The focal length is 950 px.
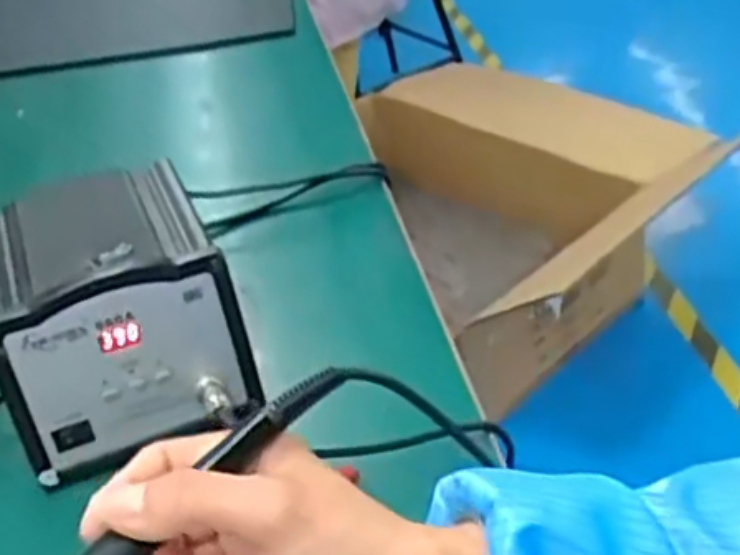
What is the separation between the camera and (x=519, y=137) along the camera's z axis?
76.33 inches

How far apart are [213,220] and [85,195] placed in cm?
16.4

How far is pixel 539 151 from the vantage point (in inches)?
74.66

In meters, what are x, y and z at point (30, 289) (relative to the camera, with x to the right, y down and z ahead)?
(-0.179, 0.007, 0.509)

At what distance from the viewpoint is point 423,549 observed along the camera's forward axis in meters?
0.330

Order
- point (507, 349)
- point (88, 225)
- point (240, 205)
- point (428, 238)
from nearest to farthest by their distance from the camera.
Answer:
point (88, 225), point (240, 205), point (507, 349), point (428, 238)

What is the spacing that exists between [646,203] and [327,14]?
83.5cm

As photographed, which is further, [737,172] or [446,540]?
[737,172]

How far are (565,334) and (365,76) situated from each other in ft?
4.661

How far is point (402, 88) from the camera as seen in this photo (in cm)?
210.1

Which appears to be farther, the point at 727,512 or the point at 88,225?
the point at 88,225

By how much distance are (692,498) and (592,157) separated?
153.8 cm

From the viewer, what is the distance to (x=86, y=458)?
1.742 feet

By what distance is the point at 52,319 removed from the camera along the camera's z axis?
505 mm

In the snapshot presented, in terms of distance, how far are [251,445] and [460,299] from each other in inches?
60.48

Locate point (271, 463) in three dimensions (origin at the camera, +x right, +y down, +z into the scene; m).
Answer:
(-0.035, 0.067, 0.344)

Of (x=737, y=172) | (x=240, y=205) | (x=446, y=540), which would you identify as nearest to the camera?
(x=446, y=540)

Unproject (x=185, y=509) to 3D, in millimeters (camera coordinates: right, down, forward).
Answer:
(-60, 76, 314)

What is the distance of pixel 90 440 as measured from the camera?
0.530 meters

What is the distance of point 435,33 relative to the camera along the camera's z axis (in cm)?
256.6

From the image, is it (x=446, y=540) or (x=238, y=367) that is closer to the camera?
(x=446, y=540)

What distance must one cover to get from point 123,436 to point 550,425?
1245 millimetres

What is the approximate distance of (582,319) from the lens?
1679 mm
